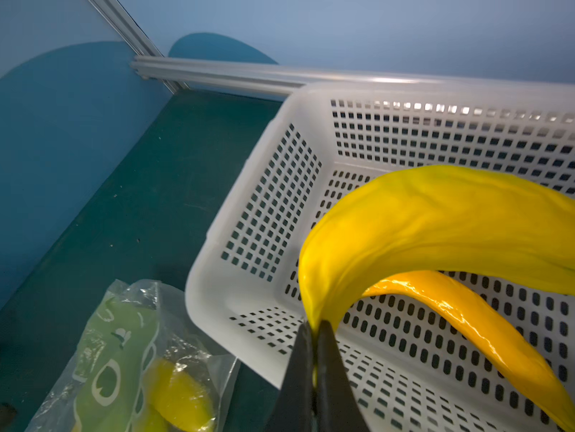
(1) What's the z-distance of the white basket seen at 203,276 from the camera?
A) 56.5 centimeters B) 14.7 centimeters C) 36.1 centimeters D) 23.0 centimeters
Solution: D) 23.0 centimeters
(2) What's the z-distance of the spot at 499,362 from the camera?
A) 9.3 centimeters B) 17.6 centimeters C) 33.5 centimeters
Solution: B) 17.6 centimeters
(3) What's the z-distance of the spot at 412,310 from the camera?
A) 46.6 centimeters B) 23.9 centimeters C) 12.2 centimeters
Solution: B) 23.9 centimeters
(4) What's the z-distance of the spot at 508,290 from the camera?
A) 6.5 centimeters B) 11.9 centimeters C) 21.9 centimeters
Solution: C) 21.9 centimeters
(5) What's the z-distance of the spot at 142,63 from the camera?
A) 26.9 centimeters B) 55.6 centimeters
Solution: B) 55.6 centimeters
(6) What's the z-distance of the spot at 333,42 from the camera?
A) 76.6 centimeters B) 32.7 centimeters C) 50.0 centimeters D) 21.3 centimeters
Solution: B) 32.7 centimeters
(7) What distance separates the spot at 542,21 from the camera?
A) 83.1 centimeters B) 39.8 centimeters C) 19.1 centimeters D) 173.6 centimeters
Solution: C) 19.1 centimeters
(8) Depth reading at the spot at 214,313?
A) 31.7 centimeters B) 21.3 centimeters
Solution: B) 21.3 centimeters
